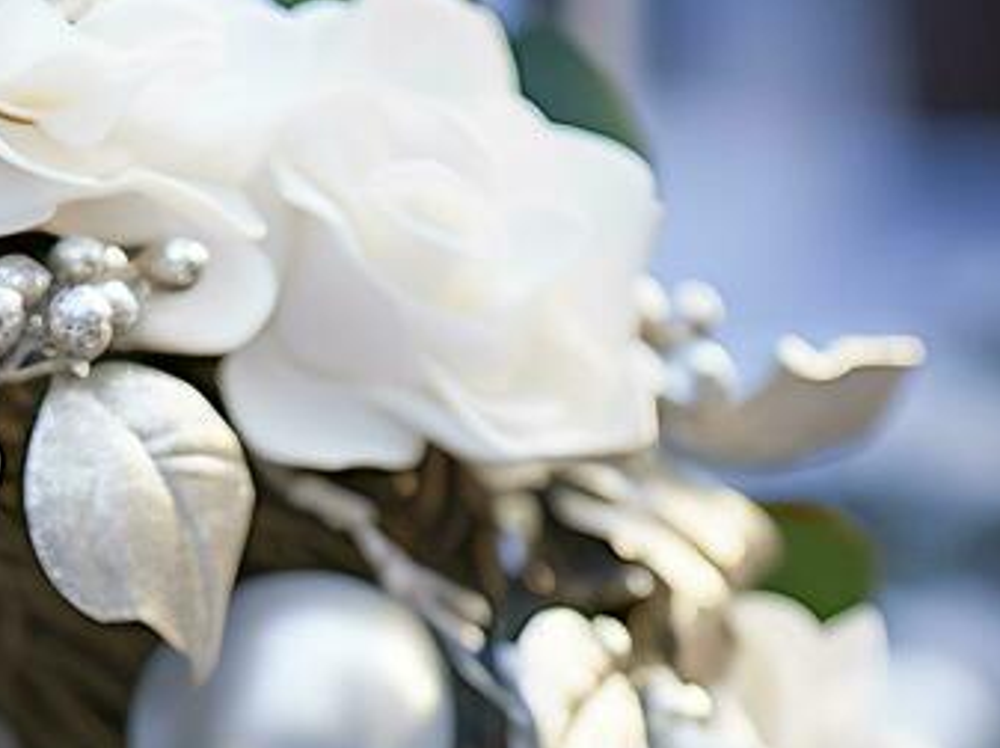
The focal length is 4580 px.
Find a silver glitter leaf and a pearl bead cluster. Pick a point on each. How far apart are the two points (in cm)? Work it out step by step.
Silver glitter leaf: at (140, 503), depth ≈ 80.2 cm
Pearl bead cluster: at (57, 310), depth ≈ 80.4 cm
Offset in the image plane ≈ 3.7 cm
Depth offset = 80.4 - 80.2 = 0.2 cm
Straight-line distance = √(offset in the image plane² + depth offset²) = √(3.7² + 0.2²) = 3.7 cm
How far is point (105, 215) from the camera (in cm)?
82.3
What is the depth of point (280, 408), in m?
0.839
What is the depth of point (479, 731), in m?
0.876
